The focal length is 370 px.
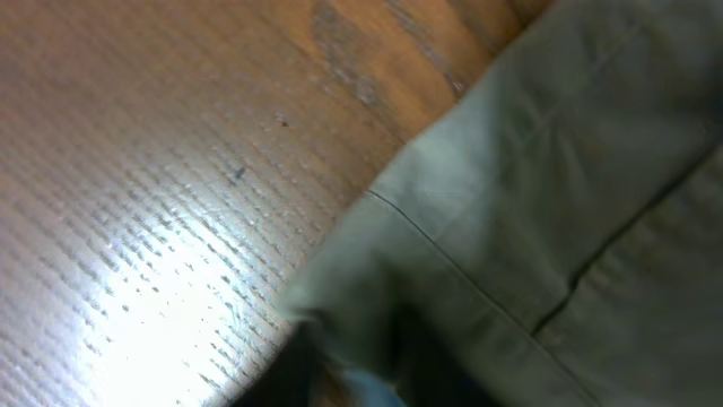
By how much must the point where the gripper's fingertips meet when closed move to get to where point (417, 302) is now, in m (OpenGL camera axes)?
(0.016, 0.008, -0.003)

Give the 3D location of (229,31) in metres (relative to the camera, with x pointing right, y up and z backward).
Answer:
(-0.034, 0.045, -0.096)

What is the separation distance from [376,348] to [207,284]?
48 mm

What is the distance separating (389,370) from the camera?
0.09 m

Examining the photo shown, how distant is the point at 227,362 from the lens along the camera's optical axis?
0.10 m

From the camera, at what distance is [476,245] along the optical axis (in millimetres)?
97

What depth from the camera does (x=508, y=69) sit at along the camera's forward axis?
95 mm

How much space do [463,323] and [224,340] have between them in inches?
2.56

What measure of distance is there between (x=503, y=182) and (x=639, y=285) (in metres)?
0.05

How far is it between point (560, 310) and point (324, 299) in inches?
2.51

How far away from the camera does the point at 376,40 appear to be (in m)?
0.10

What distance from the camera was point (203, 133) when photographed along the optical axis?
9.7cm

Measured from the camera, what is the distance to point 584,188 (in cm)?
9.8

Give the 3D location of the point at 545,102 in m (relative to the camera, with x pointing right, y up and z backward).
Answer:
(0.049, 0.026, -0.096)

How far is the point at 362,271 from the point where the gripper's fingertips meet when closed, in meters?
0.02

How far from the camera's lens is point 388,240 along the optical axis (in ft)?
0.32

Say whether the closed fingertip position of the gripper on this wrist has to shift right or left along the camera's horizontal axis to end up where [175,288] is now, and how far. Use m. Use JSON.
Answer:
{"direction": "left", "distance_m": 0.049}

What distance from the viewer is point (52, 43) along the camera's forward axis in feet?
0.31

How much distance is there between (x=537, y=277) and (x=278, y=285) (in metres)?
0.07

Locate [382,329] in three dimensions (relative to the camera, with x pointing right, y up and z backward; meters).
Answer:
(0.006, -0.033, -0.095)

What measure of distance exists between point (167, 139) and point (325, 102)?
4.3 cm
